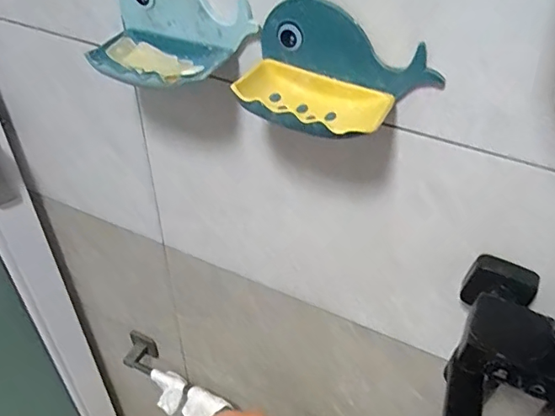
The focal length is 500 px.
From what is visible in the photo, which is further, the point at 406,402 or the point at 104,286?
the point at 104,286

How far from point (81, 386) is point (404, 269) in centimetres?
91.2

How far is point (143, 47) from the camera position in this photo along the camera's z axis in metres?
0.51

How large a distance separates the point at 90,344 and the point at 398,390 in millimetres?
694

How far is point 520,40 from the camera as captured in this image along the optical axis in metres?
0.38

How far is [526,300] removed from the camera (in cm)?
48.1

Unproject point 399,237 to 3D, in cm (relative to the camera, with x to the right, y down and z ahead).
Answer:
(13.5, 3.3, 54.9)

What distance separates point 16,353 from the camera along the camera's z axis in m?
1.03

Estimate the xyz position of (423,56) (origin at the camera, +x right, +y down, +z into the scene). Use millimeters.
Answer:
(118, -122, 409)

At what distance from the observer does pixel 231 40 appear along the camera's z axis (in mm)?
472

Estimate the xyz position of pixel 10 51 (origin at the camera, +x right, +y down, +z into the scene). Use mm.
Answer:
(-352, -205, 660)

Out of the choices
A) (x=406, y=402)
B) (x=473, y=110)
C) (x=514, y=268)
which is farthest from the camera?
(x=406, y=402)

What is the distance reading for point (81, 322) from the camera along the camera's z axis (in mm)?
1045

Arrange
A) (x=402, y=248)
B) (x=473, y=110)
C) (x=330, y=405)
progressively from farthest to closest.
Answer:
1. (x=330, y=405)
2. (x=402, y=248)
3. (x=473, y=110)

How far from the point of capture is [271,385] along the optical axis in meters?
0.87

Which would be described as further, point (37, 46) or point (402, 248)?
point (37, 46)

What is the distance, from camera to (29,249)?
0.90 meters

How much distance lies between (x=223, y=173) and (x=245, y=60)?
6.36 inches

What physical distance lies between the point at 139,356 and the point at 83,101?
532 millimetres

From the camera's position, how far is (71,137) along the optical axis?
2.511 ft

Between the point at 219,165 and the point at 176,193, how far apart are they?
107 mm

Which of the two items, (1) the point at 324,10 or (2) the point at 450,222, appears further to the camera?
(2) the point at 450,222

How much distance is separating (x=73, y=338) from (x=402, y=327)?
792mm
